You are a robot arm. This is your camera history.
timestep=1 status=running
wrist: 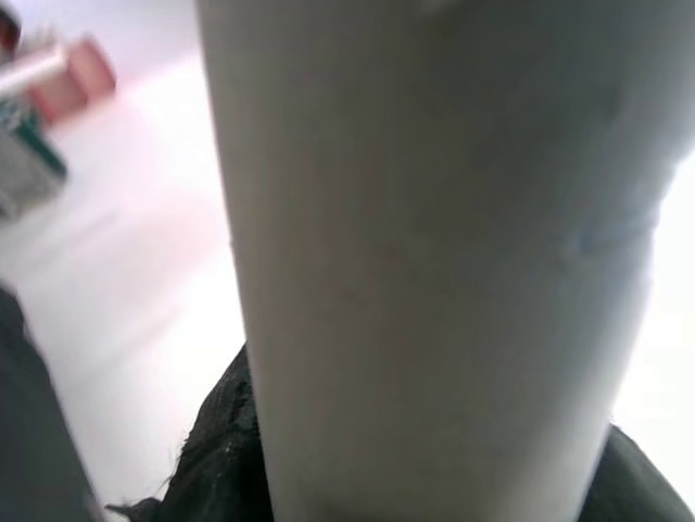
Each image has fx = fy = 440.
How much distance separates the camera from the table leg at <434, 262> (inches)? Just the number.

2.8

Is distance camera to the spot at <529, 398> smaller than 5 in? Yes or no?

yes

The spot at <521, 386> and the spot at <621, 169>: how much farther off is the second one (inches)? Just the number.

1.7

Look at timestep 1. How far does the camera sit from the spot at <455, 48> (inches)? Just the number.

2.8

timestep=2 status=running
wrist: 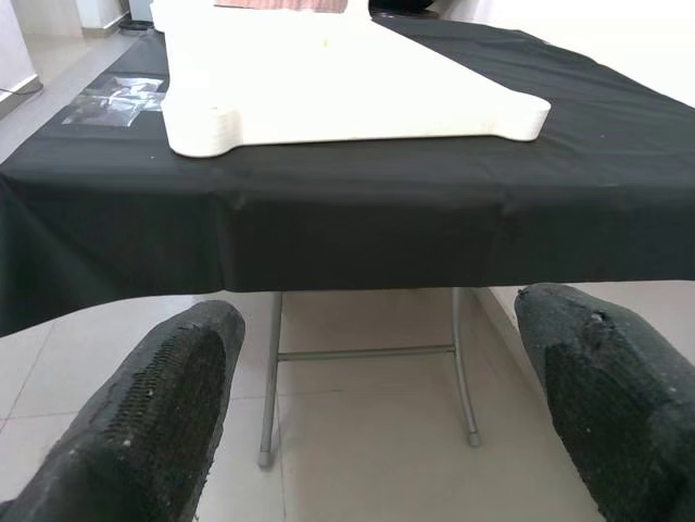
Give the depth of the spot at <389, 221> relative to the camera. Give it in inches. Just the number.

13.0

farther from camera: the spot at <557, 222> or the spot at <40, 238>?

spot at <557, 222>

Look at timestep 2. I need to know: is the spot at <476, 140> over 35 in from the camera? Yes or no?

no

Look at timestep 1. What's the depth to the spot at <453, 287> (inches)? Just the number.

2.7

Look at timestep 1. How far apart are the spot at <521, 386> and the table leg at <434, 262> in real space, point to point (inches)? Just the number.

0.9

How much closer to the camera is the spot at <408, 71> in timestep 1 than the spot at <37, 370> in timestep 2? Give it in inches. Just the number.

38.0

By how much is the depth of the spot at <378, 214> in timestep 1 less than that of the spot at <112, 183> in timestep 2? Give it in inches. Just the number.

8.6

